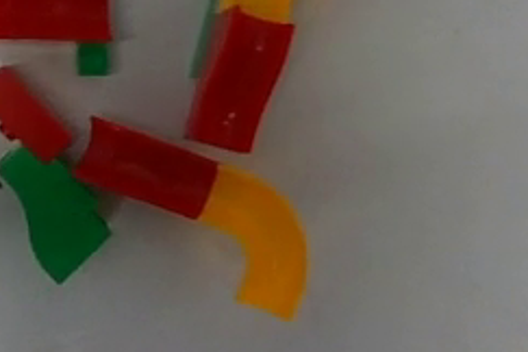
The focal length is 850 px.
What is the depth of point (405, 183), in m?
0.248
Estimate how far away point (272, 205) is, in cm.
21.7
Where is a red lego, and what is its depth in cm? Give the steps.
Pixel: (124, 161)
Opposite edges: (88, 149), (209, 191)
Size in the image = √((209 - 88)² + (191 - 149)²) = 128 px
Actual size ≈ 3.2 cm
Depth = focal length × actual size / size in the image = 850 × 3.2 / 128 = 21.2 cm
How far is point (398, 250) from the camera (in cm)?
25.3
